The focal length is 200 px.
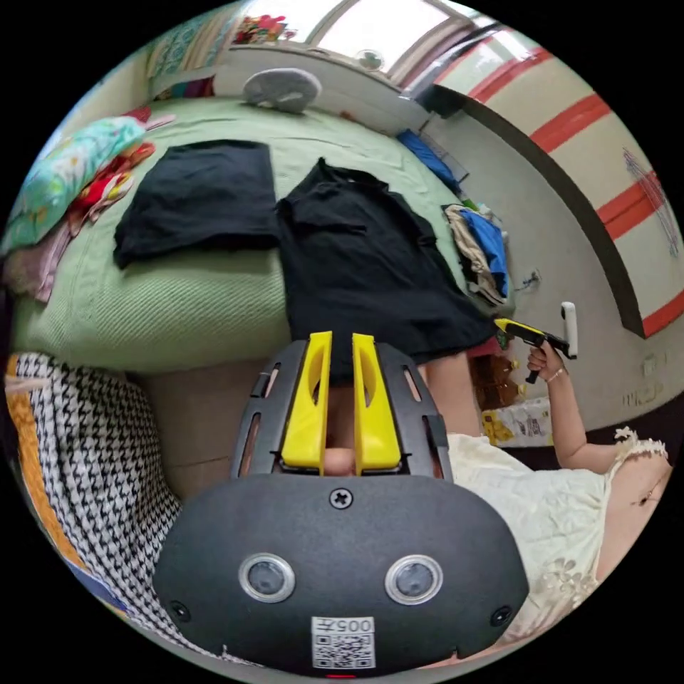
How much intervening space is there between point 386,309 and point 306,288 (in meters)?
0.167

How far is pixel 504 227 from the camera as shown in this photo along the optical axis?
3.108 feet

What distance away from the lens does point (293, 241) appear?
351 millimetres

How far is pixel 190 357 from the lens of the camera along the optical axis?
29.0 centimetres

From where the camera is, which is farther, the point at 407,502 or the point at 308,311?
the point at 308,311

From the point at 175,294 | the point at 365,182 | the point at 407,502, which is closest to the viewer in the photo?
the point at 407,502

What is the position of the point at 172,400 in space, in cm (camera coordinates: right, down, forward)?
(-61.0, 18.8, 53.5)

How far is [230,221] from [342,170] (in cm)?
43.8

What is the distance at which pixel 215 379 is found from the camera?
0.629 metres

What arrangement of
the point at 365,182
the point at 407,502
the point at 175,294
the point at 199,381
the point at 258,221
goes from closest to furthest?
1. the point at 407,502
2. the point at 175,294
3. the point at 258,221
4. the point at 365,182
5. the point at 199,381

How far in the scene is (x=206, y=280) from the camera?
0.880 feet

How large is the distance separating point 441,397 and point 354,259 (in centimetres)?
34.3

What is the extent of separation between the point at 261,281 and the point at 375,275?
0.793ft

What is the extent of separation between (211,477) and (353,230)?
2.906ft

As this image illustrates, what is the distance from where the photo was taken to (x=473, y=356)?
128.8cm

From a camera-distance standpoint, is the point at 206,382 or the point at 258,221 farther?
the point at 206,382

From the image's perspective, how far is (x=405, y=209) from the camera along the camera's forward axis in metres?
0.511

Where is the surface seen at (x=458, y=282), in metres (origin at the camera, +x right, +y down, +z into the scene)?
(0.381, -0.218, 0.585)

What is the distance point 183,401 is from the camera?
0.554m

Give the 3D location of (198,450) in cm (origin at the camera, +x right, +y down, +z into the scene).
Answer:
(-51.5, 36.2, 53.4)

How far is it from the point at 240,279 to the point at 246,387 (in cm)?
49.1

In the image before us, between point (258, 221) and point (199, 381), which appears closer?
point (258, 221)

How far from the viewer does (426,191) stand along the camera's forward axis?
759 mm
